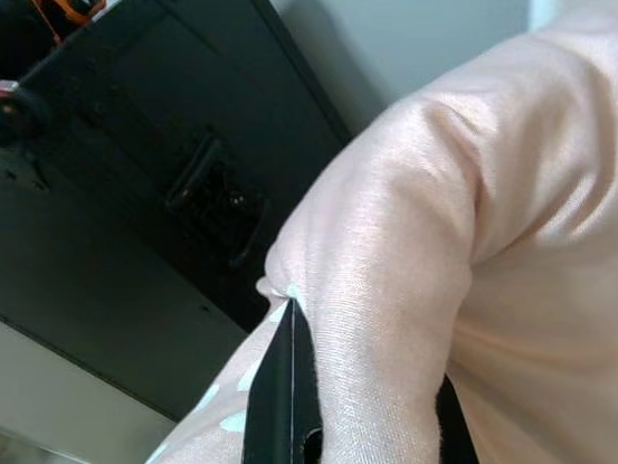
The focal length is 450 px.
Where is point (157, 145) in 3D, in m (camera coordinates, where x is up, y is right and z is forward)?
(0.070, -0.124, 0.367)

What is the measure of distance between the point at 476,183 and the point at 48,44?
425 mm

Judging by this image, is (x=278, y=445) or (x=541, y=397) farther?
(x=541, y=397)

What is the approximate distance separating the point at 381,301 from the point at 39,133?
31.7 cm

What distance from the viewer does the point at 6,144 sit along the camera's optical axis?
299 mm

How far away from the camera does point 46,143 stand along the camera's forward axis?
1.005 feet

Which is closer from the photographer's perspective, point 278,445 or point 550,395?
point 278,445

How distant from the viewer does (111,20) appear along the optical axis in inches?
14.55

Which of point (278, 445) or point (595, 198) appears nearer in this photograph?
point (278, 445)

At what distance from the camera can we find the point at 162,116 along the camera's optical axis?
38.0 cm

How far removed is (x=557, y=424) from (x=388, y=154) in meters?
0.086

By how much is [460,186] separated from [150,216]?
30.8 cm

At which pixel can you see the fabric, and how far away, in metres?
[424,302], 0.069 metres

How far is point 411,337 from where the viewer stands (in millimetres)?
67

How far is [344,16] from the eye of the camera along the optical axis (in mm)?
567

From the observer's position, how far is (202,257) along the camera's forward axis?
39.0 centimetres

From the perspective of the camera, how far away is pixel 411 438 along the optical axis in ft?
0.200

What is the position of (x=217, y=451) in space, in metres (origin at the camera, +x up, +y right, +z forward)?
(-0.046, -0.019, 0.094)
